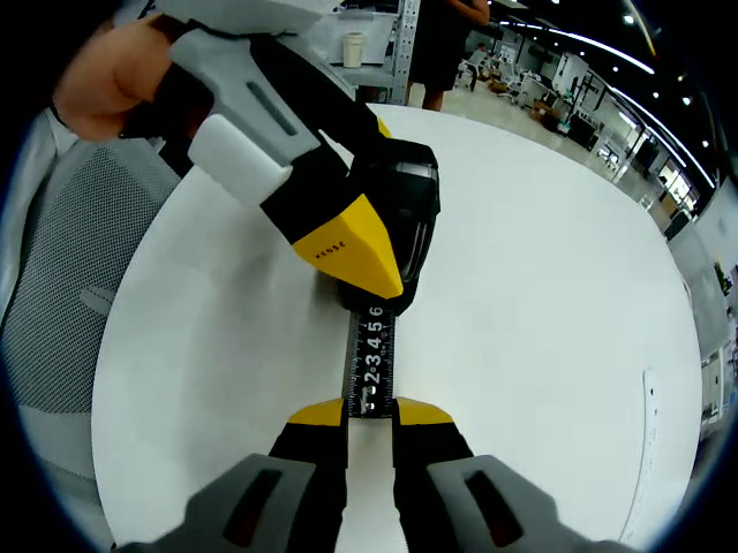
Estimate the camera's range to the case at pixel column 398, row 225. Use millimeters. 103 mm
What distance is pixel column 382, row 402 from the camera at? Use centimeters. 11.3 cm
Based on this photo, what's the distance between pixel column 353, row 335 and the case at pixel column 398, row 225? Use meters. 0.066 m
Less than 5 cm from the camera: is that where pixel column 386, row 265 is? no
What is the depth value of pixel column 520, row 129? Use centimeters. 229.0 cm
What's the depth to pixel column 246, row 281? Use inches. 6.3 in
